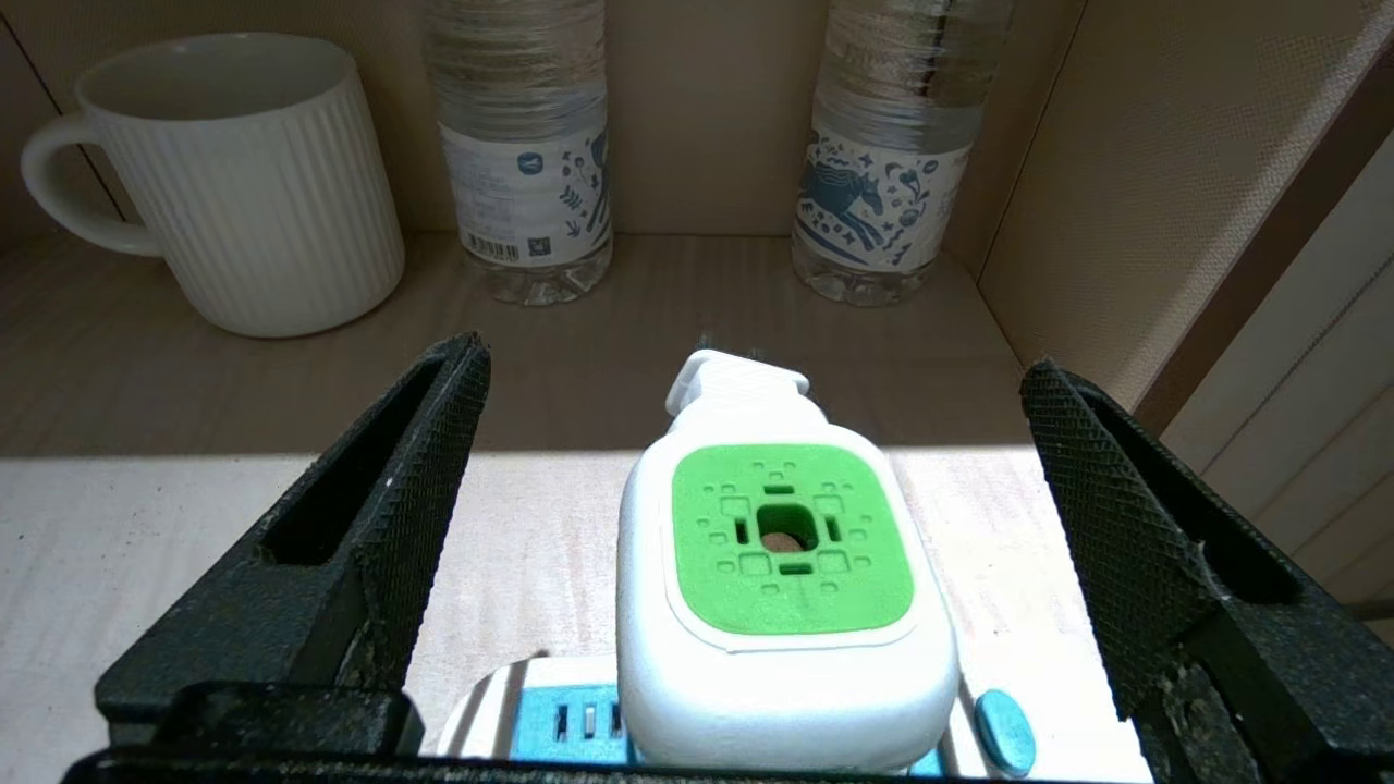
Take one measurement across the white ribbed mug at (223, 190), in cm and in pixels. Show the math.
Real span ≈ 13.6 cm
Endpoints: (69, 231), (379, 150)
Span in pixels = √((379 - 69)² + (231 - 150)²) = 320 px
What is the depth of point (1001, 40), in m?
0.270
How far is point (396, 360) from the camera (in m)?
0.306
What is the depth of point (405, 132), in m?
0.340
